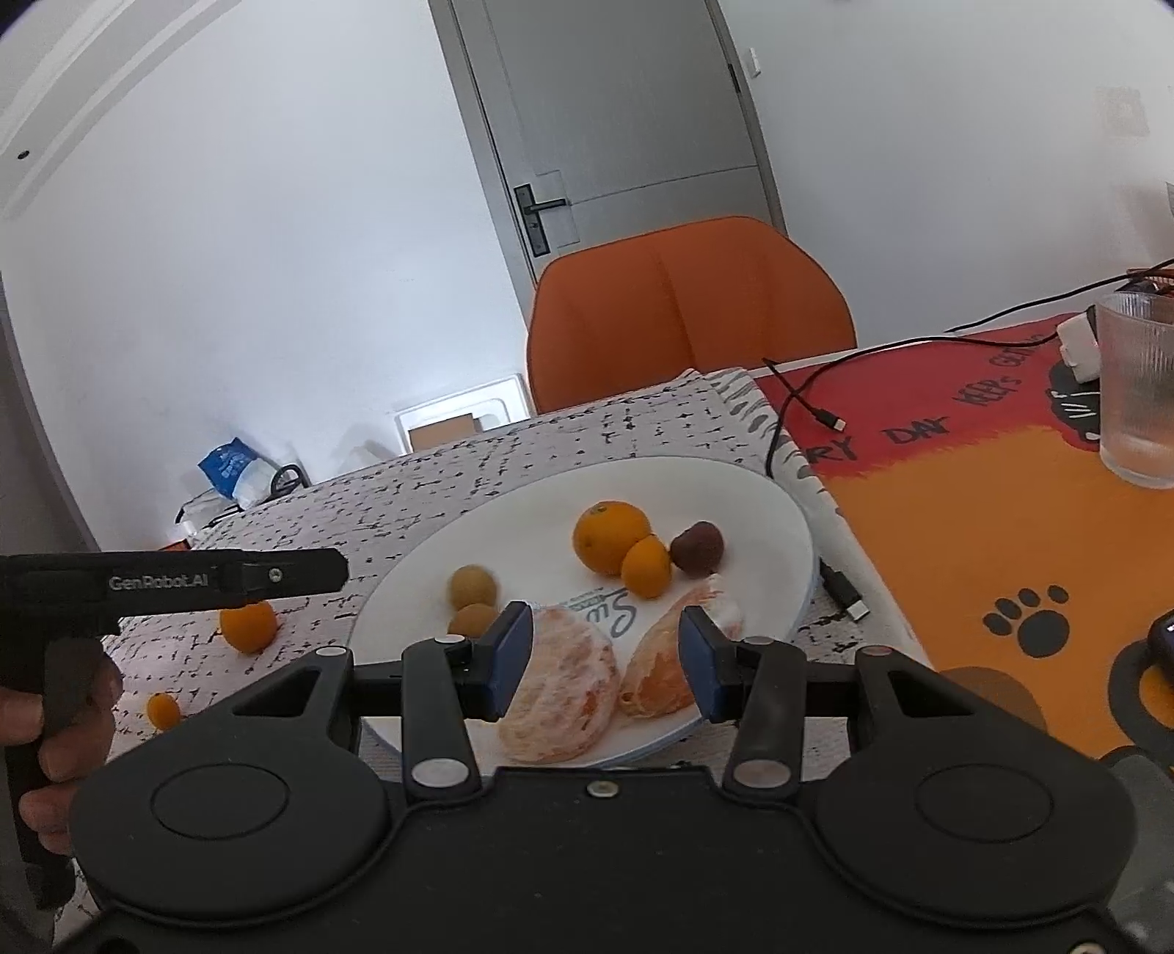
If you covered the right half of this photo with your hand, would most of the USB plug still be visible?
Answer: no
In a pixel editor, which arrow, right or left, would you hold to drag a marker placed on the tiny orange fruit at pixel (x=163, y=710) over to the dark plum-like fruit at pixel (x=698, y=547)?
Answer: right
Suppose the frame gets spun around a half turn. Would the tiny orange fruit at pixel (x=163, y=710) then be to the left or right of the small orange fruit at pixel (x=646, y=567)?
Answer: right
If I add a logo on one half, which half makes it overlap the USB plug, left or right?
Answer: right
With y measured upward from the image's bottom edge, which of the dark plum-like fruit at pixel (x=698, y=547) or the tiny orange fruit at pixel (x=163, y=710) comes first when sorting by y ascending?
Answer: the tiny orange fruit
